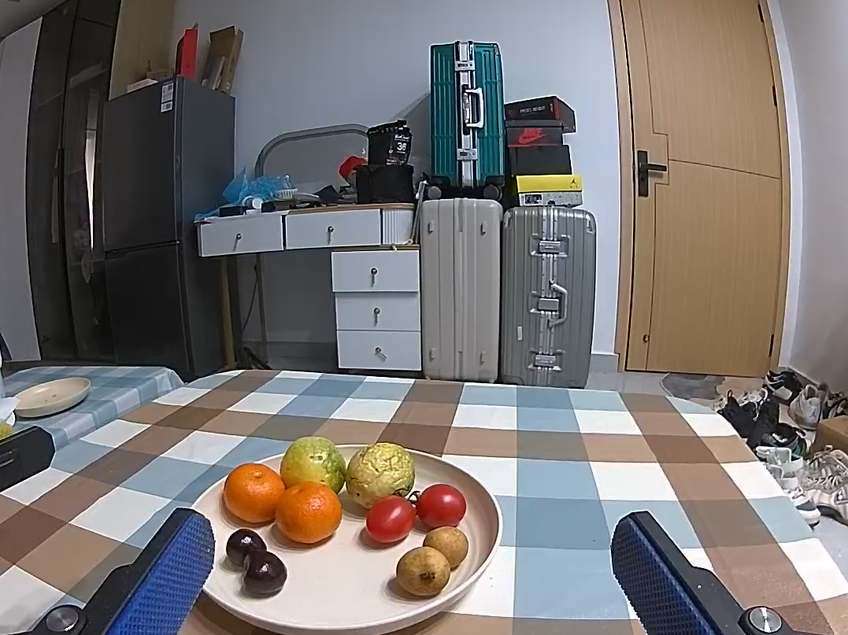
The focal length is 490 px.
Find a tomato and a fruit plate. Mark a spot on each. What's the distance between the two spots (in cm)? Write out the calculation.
Tomato: at (440, 507), depth ≈ 30.9 cm
Fruit plate: at (340, 589), depth ≈ 25.9 cm
Offset in the image plane ≈ 7.1 cm
Depth offset = 30.9 - 25.9 = 5.0 cm
Straight-line distance = √(offset in the image plane² + depth offset²) = √(7.1² + 5.0²) = 8.7 cm
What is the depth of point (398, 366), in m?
2.03
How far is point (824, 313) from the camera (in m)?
1.77
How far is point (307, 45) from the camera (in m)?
2.13
